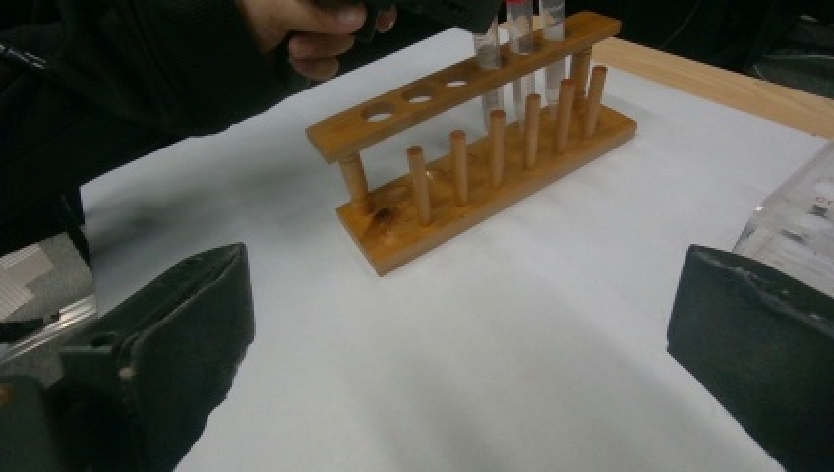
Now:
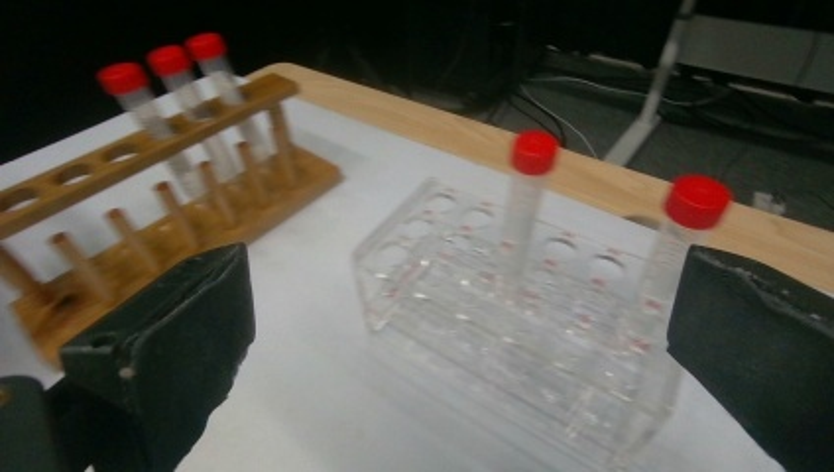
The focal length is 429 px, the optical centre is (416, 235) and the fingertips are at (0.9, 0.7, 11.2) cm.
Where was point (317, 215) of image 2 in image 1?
[611, 169]
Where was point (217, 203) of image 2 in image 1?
[527, 142]
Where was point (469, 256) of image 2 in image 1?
out of view
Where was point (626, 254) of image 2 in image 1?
out of view
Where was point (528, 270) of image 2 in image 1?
out of view
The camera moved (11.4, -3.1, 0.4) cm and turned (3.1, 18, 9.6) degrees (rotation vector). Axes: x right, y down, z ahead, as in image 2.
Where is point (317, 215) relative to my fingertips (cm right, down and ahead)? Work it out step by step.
In image 1: (611, 169)
Lens distortion: small
With the camera's turn undone = (611, 169) rotated by (-3.1, -18, -9.6) degrees = (454, 179)
Disparity in x = 454 − 317 = 137 px
Pixels from centre = 454 − 416 = 38 px
Depth = (focal length × move right − pixels from centre × move ahead) ÷ disparity = (429 × 11.4 − 38 × 0.4) ÷ 137 = (4890.6 − 15.2) ÷ 137 = 4875.4 ÷ 137 = 35.6 cm
Right of the camera = (x − centre x) × depth ÷ focal length = (317 − 416) × 35.6 ÷ 429 = -8.2 cm
Down from the camera = (y − centre y) × depth ÷ focal length = (215 − 235) × 35.6 ÷ 429 = -1.7 cm
From the fingertips = (right, down, depth) − fingertips = (-8.2, -1.7, 35.6) − (0.9, 0.7, 11.2) = (-9.1, -2.4, 24.4) cm
Would the fingertips close on that exact spot? no
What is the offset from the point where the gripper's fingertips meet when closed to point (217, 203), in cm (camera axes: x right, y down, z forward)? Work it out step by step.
In image 1: (527, 142)
Lens distortion: small
With the camera's turn undone = (527, 142) rotated by (-3.1, -18, -9.6) degrees = (376, 163)
Disparity in x = 376 − 217 = 159 px
Pixels from centre = 376 − 416 = -40 px
Depth = (focal length × move right − pixels from centre × move ahead) ÷ disparity = (429 × 11.4 − (-40) × 0.4) ÷ 159 = (4890.6 − (-16)) ÷ 159 = 4906.6 ÷ 159 = 30.9 cm
Right of the camera = (x − centre x) × depth ÷ focal length = (217 − 416) × 30.9 ÷ 429 = -14.3 cm
Down from the camera = (y − centre y) × depth ÷ focal length = (203 − 235) × 30.9 ÷ 429 = -2.3 cm
From the fingertips = (right, down, depth) − fingertips = (-14.3, -2.3, 30.9) − (0.9, 0.7, 11.2) = (-15.2, -3.0, 19.7) cm
Would the fingertips close on that exact spot? no
